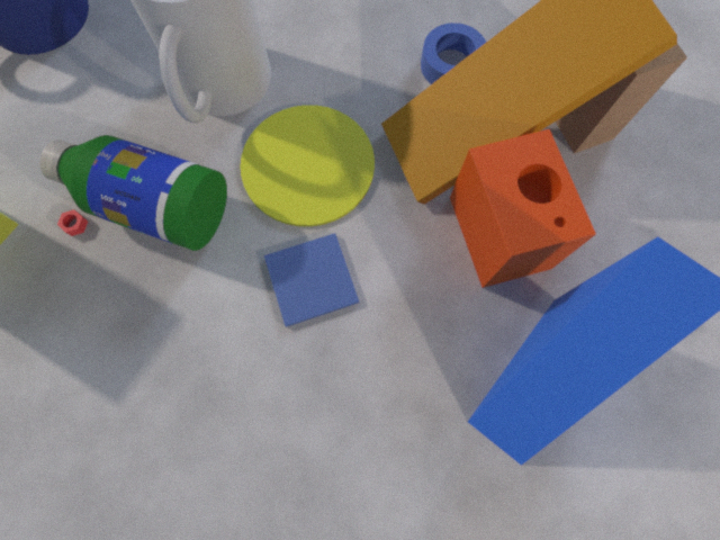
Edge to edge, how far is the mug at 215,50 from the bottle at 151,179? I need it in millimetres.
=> 27
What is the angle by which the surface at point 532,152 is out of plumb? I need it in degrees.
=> 90
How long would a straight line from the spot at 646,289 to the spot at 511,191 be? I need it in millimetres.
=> 94
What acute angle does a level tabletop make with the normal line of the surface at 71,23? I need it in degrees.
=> 0
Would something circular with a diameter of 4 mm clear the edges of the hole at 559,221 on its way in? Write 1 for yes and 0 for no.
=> 1
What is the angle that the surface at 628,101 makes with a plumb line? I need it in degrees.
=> 0
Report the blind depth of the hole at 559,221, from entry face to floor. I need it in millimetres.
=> 5
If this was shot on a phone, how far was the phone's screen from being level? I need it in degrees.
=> 17
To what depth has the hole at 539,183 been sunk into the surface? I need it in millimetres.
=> 23
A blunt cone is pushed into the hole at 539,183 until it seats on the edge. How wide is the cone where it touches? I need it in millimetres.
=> 27
